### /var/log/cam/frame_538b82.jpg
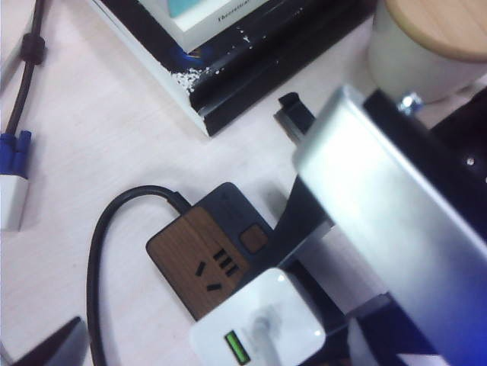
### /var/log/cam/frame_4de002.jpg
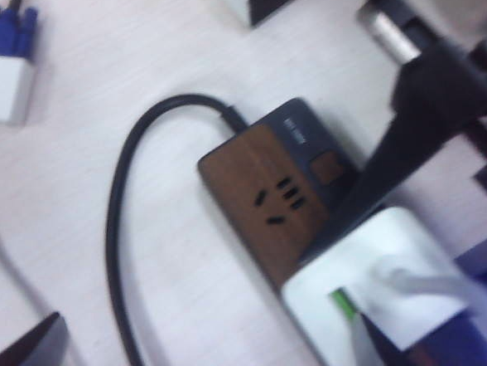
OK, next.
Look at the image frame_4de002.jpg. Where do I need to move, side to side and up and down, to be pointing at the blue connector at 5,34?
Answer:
Left 14.0 cm; up 3.8 cm
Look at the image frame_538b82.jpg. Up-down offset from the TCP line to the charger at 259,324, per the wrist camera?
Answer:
Down 3.8 cm
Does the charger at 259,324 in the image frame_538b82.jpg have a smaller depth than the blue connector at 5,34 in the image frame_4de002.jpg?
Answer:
Yes
